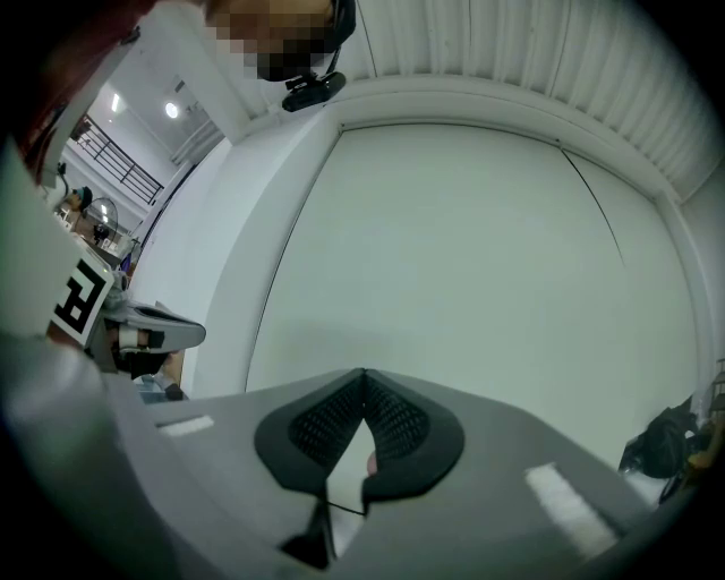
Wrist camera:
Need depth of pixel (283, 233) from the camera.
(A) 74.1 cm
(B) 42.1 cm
(A) 74.1 cm
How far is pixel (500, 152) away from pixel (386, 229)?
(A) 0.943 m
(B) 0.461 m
(A) 0.943 m
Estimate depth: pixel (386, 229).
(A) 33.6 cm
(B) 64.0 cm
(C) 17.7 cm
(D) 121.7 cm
(B) 64.0 cm
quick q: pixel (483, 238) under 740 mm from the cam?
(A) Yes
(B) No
(A) Yes
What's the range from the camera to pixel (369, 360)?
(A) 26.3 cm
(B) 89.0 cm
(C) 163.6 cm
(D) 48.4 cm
(D) 48.4 cm
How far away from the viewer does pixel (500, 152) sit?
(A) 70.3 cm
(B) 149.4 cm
(A) 70.3 cm
